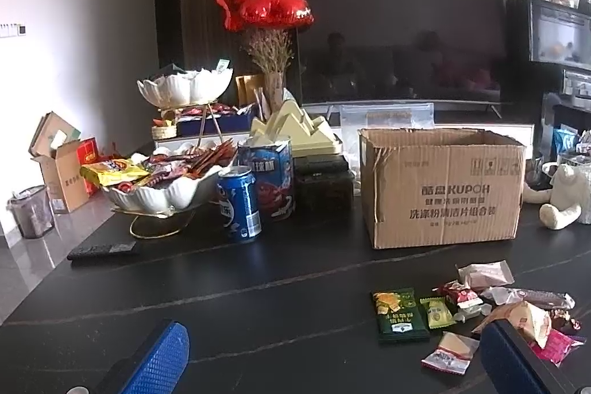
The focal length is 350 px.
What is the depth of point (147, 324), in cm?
37.3
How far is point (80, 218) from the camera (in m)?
1.757
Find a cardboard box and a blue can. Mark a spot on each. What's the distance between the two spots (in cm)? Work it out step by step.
Cardboard box: pixel (432, 186), depth ≈ 46.8 cm
Blue can: pixel (238, 181), depth ≈ 51.1 cm
Gap across the image ≈ 27.7 cm
Depth gap = 51.1 - 46.8 = 4.3 cm
Distance = √(gap across the image² + depth gap²) = √(27.7² + 4.3²) = 28.0 cm
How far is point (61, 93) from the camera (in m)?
1.897
